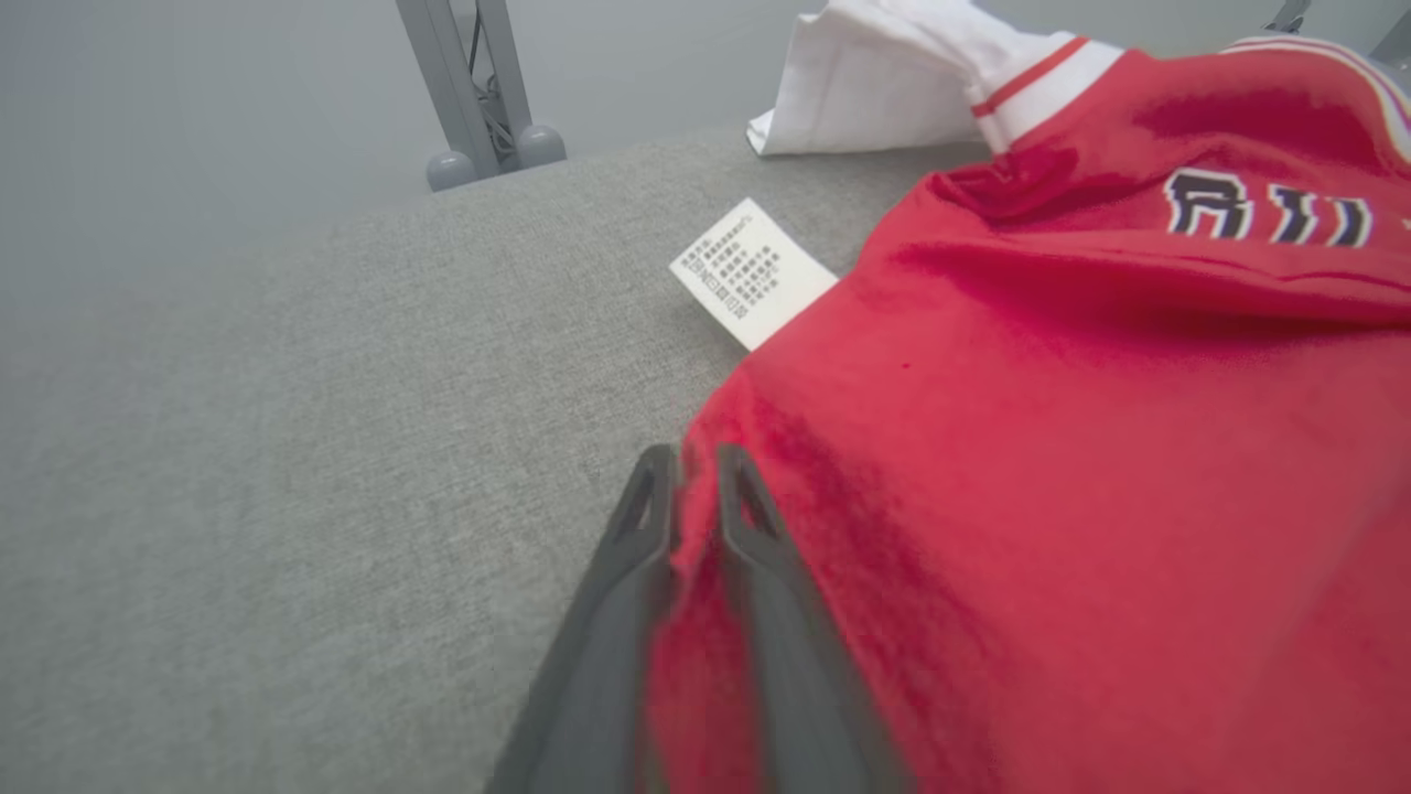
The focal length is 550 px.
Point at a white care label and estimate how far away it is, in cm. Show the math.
Location: (746, 271)
Endpoints: (710, 312), (791, 239)
Span in pixels = √((791 − 710)² + (312 − 239)²) = 109 px
Physical span ≈ 2.4 cm
Depth = focal length × physical span ÷ span in pixels = 550 × 2.4 ÷ 109 = 12.1 cm
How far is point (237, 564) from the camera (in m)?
0.103
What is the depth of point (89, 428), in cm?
12.8
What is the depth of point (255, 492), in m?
0.113
